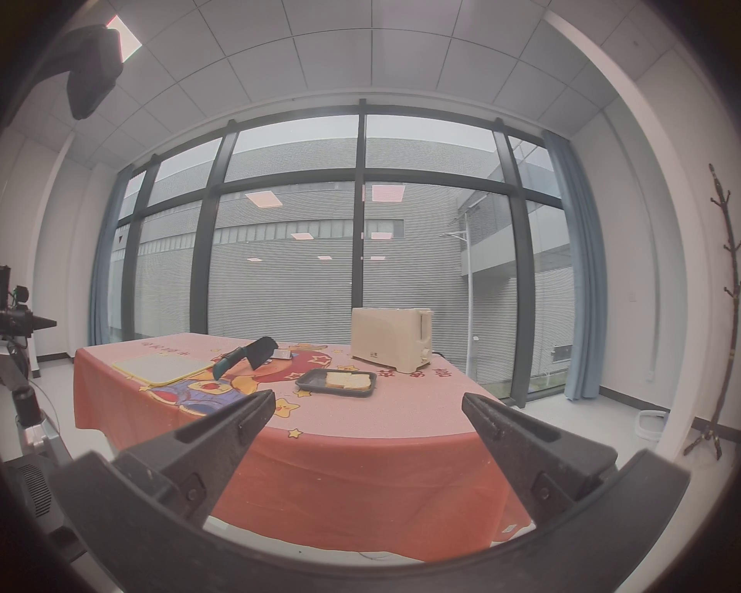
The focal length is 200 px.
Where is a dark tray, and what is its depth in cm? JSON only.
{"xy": [312, 380], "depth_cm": 41.9}
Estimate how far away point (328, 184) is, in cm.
157.6
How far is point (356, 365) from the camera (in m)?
0.55
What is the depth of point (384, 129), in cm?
154.4
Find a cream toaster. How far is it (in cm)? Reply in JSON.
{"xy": [395, 338], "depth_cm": 50.9}
